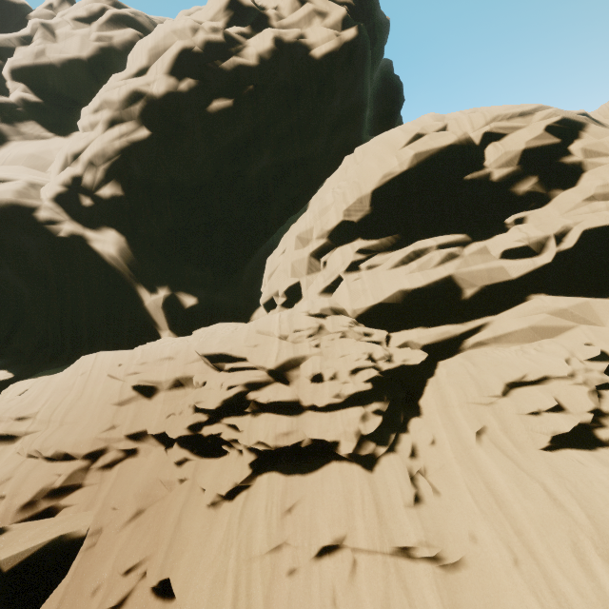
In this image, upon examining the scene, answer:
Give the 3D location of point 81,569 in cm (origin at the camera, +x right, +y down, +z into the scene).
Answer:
(-632, 751, 862)

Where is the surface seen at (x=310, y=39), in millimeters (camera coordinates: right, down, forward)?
(557, -23879, 27438)

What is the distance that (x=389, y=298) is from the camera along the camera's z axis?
12.6 metres

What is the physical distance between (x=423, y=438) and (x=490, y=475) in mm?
1832

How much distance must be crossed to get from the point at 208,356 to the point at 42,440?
737 centimetres

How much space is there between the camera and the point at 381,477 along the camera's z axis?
8.00m

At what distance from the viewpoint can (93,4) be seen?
3756 cm

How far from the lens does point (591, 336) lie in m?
11.2

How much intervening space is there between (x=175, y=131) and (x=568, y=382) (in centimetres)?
2849

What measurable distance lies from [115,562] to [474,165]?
65.9ft

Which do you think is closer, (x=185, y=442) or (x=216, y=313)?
(x=185, y=442)

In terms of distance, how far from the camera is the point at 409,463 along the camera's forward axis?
27.8 feet

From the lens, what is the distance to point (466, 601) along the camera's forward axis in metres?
5.94

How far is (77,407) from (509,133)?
75.9 feet

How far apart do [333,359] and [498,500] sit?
6070 mm

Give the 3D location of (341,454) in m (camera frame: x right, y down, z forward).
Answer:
(1.03, 4.20, 8.53)

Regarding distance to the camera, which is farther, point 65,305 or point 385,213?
point 65,305

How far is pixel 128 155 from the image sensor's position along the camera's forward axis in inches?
936

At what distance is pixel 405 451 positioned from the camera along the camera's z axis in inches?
344

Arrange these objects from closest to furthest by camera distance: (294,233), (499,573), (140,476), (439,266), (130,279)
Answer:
(499,573) < (140,476) < (439,266) < (294,233) < (130,279)

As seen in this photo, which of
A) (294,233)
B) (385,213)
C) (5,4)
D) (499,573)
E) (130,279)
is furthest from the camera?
(5,4)

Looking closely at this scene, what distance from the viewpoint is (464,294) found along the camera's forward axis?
41.4ft

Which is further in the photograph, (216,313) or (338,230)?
(216,313)
